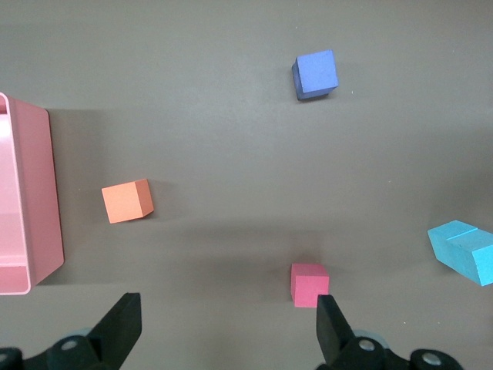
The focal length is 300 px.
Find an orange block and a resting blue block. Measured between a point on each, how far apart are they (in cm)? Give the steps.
Orange block: at (127, 200), depth: about 50.4 cm
Resting blue block: at (463, 247), depth: about 47.9 cm
Difference across the image: about 55.7 cm
Depth difference = 50.4 - 47.9 = 2.5 cm
Distance = sqrt(difference across the image^2 + depth difference^2) = sqrt(55.7^2 + 2.5^2) = 55.8 cm
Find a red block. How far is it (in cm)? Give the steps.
Location: (309, 277)
Edges: (310, 264), (310, 307)
Apparent size = 307 - 264 = 43 px
True size: about 7.5 cm
Distance = focal length * true size / apparent size = 300 * 7.5 / 43 = 52.3 cm
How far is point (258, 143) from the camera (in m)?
0.551
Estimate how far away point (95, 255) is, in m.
0.579
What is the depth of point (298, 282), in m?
0.521
